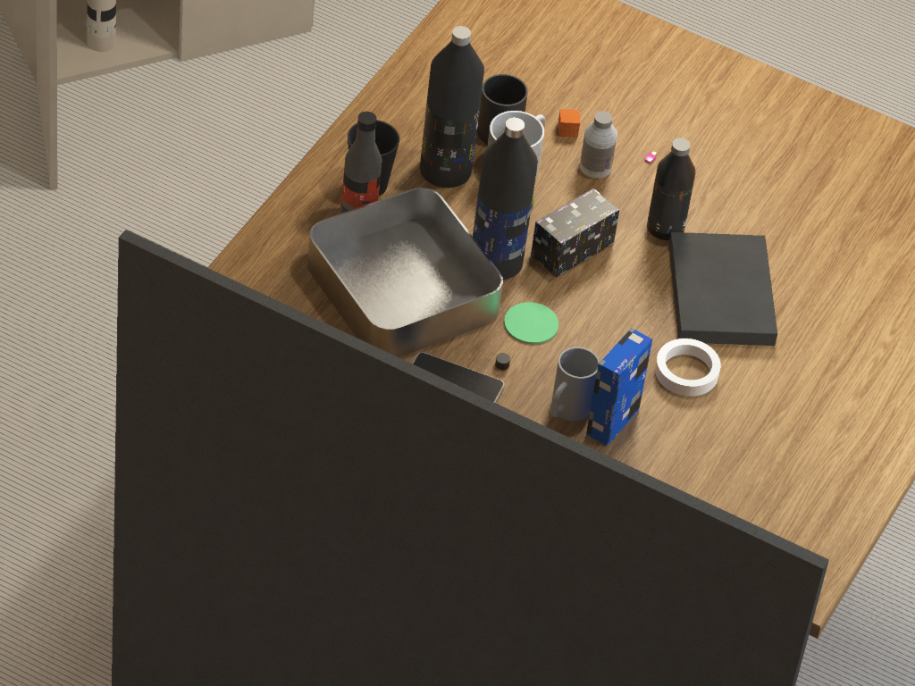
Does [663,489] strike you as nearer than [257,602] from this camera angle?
Yes

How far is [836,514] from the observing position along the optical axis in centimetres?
516.8

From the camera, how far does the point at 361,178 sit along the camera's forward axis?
539.7cm

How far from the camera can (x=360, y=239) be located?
5472 millimetres

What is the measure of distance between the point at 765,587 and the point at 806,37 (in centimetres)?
266.6

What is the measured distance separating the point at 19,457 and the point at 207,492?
1011 millimetres

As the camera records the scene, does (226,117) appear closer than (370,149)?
No

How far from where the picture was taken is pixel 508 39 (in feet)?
19.14

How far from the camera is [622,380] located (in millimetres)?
5121

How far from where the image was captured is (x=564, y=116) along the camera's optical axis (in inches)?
223.13

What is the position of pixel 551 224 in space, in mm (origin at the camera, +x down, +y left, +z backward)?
(-193, -153, -5426)

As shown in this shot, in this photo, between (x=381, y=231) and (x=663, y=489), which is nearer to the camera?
(x=663, y=489)

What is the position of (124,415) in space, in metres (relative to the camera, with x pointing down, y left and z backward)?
(0.116, 0.532, -5.332)

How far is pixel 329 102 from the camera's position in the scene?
6.99 m

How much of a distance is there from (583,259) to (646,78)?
1.538ft

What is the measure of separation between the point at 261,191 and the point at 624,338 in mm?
1802

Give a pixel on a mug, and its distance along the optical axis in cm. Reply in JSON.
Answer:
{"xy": [575, 384], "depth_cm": 518.6}

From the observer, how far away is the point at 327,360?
16.341 feet

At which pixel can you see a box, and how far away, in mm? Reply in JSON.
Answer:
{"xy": [722, 288], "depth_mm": 5430}
